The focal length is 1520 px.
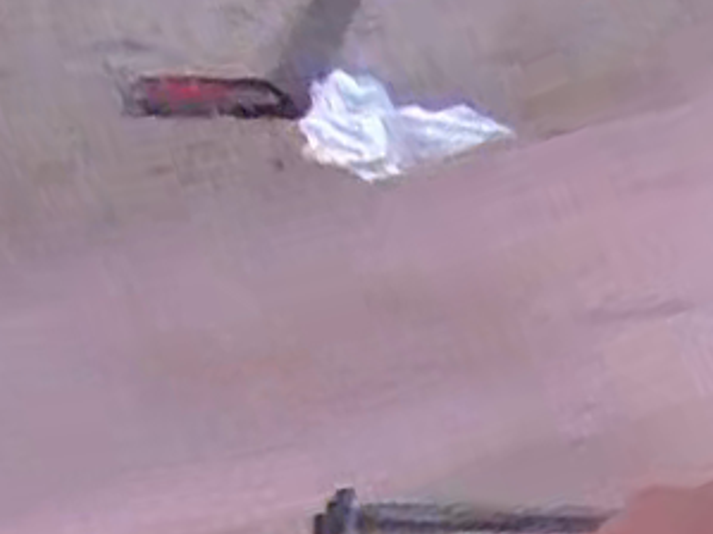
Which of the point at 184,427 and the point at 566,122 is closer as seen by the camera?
the point at 184,427

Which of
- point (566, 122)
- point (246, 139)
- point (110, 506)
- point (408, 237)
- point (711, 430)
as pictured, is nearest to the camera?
point (110, 506)

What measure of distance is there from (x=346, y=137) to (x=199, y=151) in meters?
0.11

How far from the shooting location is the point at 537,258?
747 millimetres

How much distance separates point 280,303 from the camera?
2.355ft

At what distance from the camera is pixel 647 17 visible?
133.1cm

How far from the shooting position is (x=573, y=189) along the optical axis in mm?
788

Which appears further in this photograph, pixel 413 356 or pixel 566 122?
pixel 566 122

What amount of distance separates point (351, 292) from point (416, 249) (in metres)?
0.05

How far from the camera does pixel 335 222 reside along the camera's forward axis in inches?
30.83

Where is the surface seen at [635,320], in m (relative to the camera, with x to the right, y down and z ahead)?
(0.130, 0.025, 0.700)

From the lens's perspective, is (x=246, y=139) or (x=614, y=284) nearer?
(x=614, y=284)

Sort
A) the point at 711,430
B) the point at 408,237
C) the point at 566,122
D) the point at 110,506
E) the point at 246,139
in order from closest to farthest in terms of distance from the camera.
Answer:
the point at 110,506 → the point at 711,430 → the point at 408,237 → the point at 566,122 → the point at 246,139

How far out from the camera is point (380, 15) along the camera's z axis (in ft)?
4.12

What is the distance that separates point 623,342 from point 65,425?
9.90 inches

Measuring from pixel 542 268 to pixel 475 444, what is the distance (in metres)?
0.11

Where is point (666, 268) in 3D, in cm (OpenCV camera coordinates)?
(15.2, 0.0, 73.4)

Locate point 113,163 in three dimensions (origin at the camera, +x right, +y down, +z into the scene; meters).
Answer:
(-0.166, -0.071, 1.065)

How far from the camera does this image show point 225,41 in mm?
1289

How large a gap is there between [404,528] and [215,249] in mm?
226

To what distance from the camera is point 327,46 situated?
126.5cm

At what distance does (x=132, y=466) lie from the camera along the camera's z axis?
2.108 feet

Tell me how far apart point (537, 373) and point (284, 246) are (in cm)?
14.3
